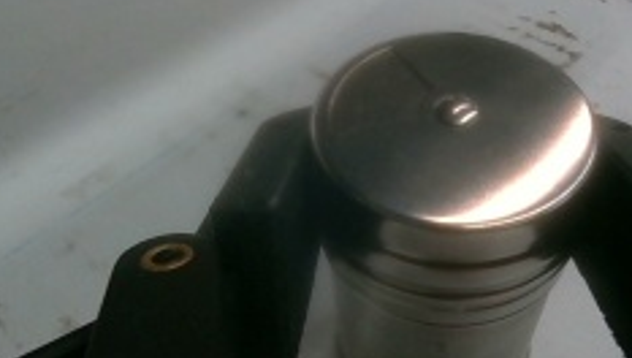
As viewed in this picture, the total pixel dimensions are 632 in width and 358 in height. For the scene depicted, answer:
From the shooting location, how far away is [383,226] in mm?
73

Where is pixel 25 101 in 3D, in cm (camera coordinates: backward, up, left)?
(-20.9, 2.6, 9.7)

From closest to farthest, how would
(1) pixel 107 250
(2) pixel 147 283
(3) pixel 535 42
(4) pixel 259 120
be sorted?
(2) pixel 147 283
(1) pixel 107 250
(4) pixel 259 120
(3) pixel 535 42

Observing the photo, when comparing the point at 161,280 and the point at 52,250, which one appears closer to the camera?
the point at 161,280

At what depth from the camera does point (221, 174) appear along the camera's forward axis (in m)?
0.18

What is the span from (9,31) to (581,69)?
0.711 feet

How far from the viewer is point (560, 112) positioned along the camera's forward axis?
0.08 m

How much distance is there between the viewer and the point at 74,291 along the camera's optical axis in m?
0.16

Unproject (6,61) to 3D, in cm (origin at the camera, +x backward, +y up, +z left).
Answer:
(-22.3, 4.3, 11.1)

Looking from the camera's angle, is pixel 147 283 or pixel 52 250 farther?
pixel 52 250

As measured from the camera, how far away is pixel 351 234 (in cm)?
7.7

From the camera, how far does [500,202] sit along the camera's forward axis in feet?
0.23

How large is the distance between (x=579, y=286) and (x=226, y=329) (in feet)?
0.38

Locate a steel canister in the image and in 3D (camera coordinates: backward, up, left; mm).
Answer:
(448, 229), at (-70, -6, -16)

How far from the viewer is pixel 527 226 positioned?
0.07 m

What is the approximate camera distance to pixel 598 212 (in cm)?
8.5

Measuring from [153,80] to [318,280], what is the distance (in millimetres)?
103

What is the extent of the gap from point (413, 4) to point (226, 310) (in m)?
0.20
